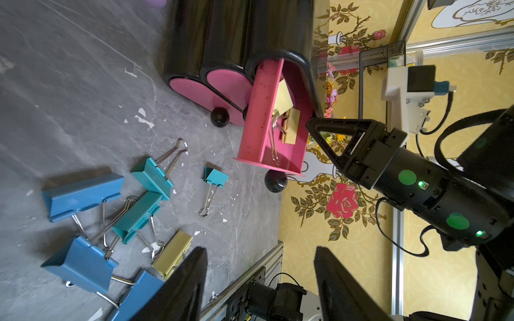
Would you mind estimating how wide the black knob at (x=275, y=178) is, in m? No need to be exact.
0.03m
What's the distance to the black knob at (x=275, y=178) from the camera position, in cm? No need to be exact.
22cm
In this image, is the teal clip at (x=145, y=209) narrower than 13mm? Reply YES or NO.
NO
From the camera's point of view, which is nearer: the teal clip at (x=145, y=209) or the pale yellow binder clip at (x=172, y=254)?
the teal clip
